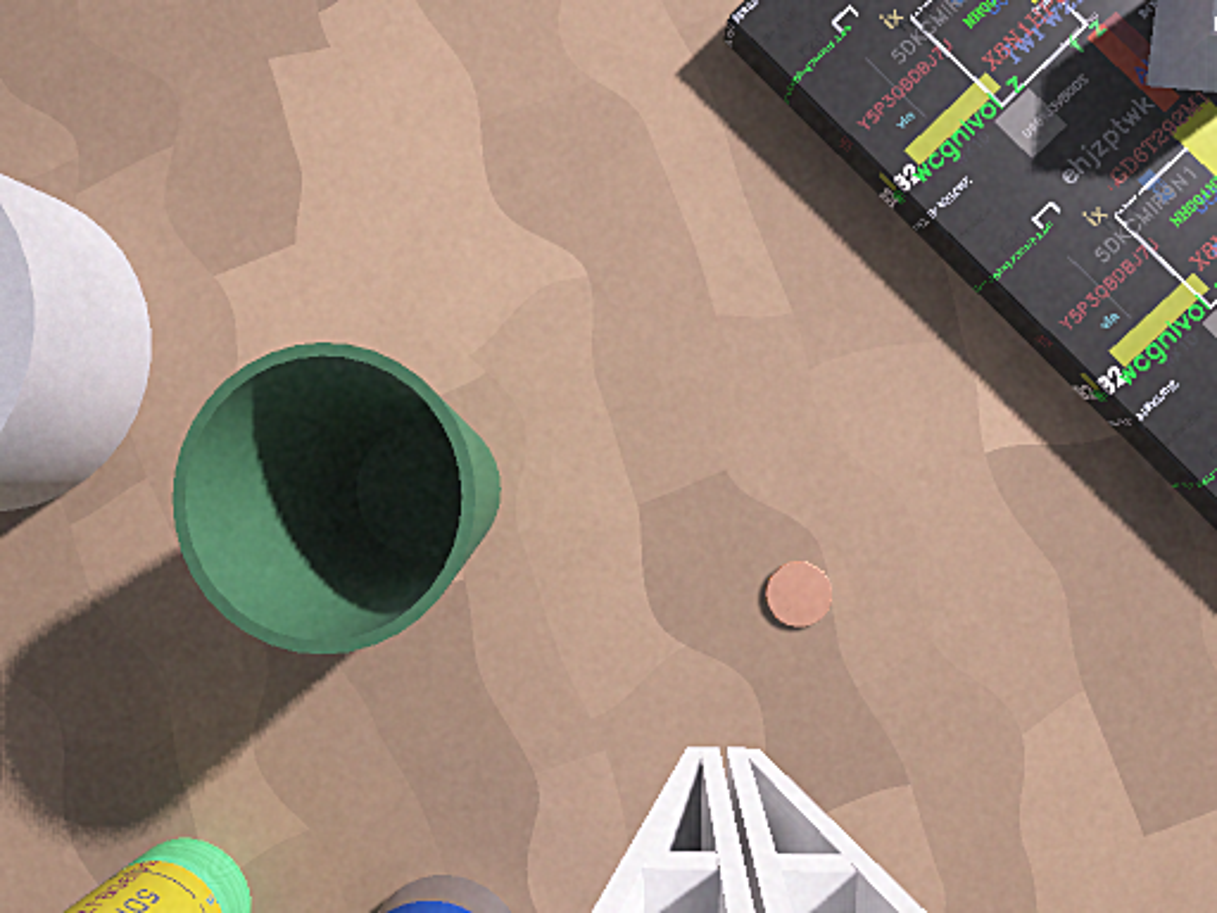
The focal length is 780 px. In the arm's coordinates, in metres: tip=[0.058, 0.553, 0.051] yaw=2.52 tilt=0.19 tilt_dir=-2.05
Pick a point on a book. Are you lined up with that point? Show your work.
Book: pixel (1035, 184)
Spot straight below the gripper: (687, 608)
Error right in the image ~ 0.101 m
Error up in the image ~ 0.125 m
Image right, in the arm's axes = (cos(yaw), sin(yaw)) = (cos(2.52), sin(2.52)) = (-0.813, 0.582)
Image up, in the arm's axes = (-sin(yaw), cos(yaw)) = (-0.582, -0.813)
Move = error right * image right + error up * image up = 0.101 * (-0.813, 0.582) + 0.125 * (-0.582, -0.813) = (-0.155, -0.043) m
Goal = tip + move = (0.058, 0.553) + (-0.155, -0.043) = (-0.097, 0.510) m
Distance to move = sqrt((-0.155)**2 + (-0.043)**2) = 0.161 m
Lined up (within 0.02 m)? 0.161 >= 0.02, so no
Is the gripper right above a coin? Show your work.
Coin: pixel (799, 593)
Spot straight below the gripper: (687, 608)
Error right in the image ~ 0.035 m
Error up in the image ~ 0.005 m
Image right, in the arm's axes = (cos(yaw), sin(yaw)) = (cos(2.52), sin(2.52)) = (-0.813, 0.582)
Image up, in the arm's axes = (-sin(yaw), cos(yaw)) = (-0.582, -0.813)
Move = error right * image right + error up * image up = 0.035 * (-0.813, 0.582) + 0.005 * (-0.582, -0.813) = (-0.031, 0.016) m
Goal = tip + move = (0.058, 0.553) + (-0.031, 0.016) = (0.027, 0.569) m
Distance to move = sqrt((-0.031)**2 + 0.016**2) = 0.035 m
Lined up (within 0.02 m)? 0.035 >= 0.02, so no
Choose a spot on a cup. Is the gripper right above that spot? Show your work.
Cup: pixel (329, 498)
Spot straight below the gripper: (687, 608)
Error right in the image ~ -0.106 m
Error up in the image ~ 0.036 m
Image right, in the arm's axes = (cos(yaw), sin(yaw)) = (cos(2.52), sin(2.52)) = (-0.813, 0.582)
Image up, in the arm's axes = (-sin(yaw), cos(yaw)) = (-0.582, -0.813)
Move = error right * image right + error up * image up = -0.106 * (-0.813, 0.582) + 0.036 * (-0.582, -0.813) = (0.065, -0.091) m
Goal = tip + move = (0.058, 0.553) + (0.065, -0.091) = (0.123, 0.462) m
Distance to move = sqrt(0.065**2 + (-0.091)**2) = 0.112 m
Lined up (within 0.02 m)? 0.112 >= 0.02, so no
